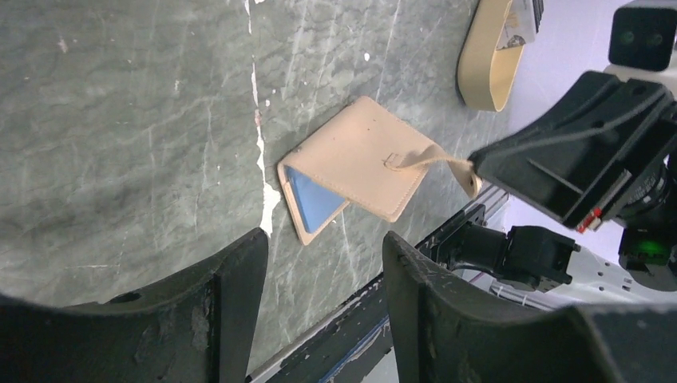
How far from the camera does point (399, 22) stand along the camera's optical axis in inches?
12.32

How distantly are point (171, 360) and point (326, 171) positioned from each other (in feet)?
0.56

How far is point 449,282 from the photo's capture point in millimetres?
88

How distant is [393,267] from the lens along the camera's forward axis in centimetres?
11.8

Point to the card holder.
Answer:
[359,159]

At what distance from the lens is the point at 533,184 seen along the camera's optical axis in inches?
8.88

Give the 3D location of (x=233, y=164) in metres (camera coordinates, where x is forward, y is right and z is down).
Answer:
(0.210, -0.063, -0.018)

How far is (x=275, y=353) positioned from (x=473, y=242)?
0.36 metres

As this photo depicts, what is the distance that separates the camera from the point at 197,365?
7.6 cm

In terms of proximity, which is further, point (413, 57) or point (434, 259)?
point (434, 259)

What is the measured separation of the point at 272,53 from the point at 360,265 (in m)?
0.22

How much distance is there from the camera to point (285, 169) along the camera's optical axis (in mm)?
239

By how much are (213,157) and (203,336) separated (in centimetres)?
13.6

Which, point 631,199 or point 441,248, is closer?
point 631,199

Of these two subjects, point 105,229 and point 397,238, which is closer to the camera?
point 397,238

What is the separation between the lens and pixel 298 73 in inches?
9.20

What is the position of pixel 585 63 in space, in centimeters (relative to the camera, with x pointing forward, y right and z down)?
(61.6, 44.9, -23.6)

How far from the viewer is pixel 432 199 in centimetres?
45.4
